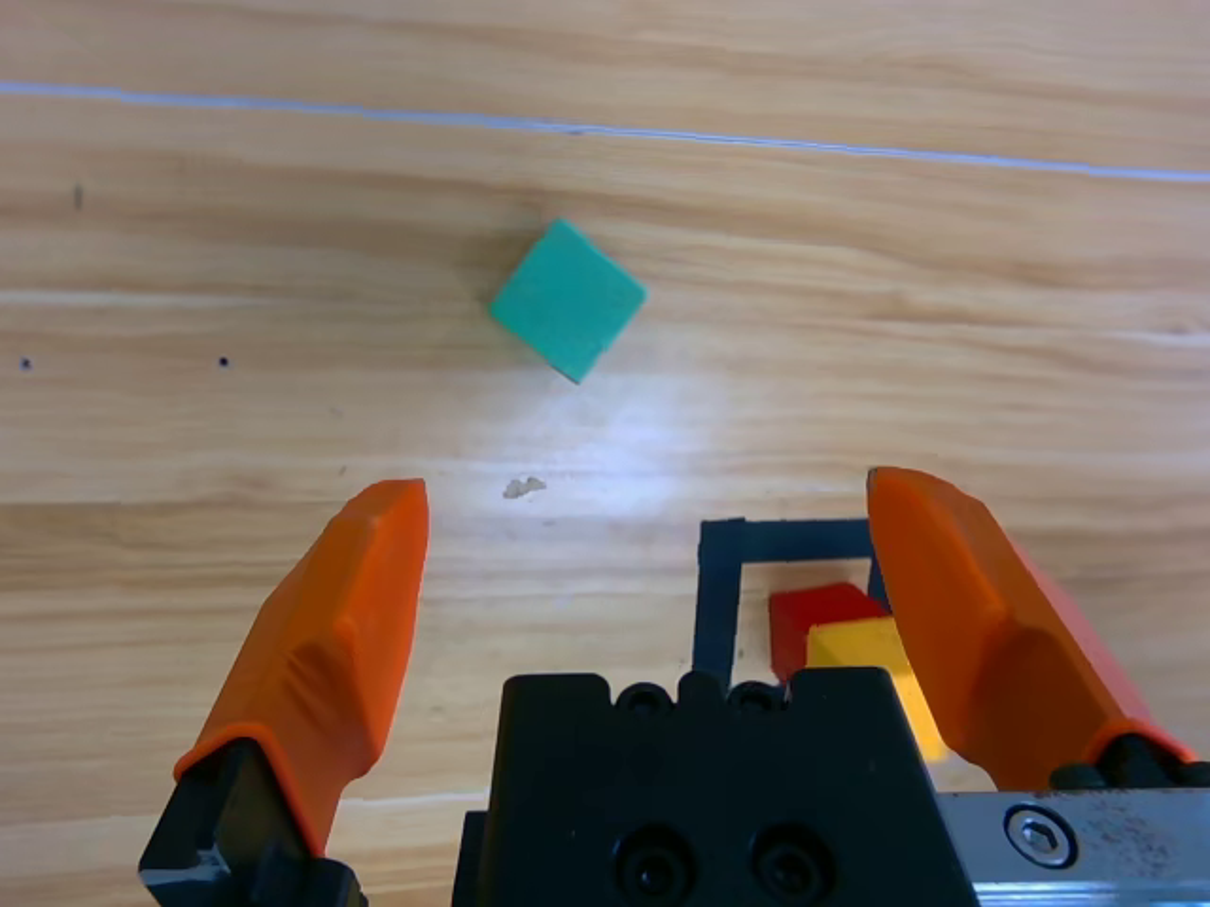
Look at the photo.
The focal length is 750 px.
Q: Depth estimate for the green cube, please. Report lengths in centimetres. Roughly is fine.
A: 25
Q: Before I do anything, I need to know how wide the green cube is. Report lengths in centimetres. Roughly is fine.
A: 4
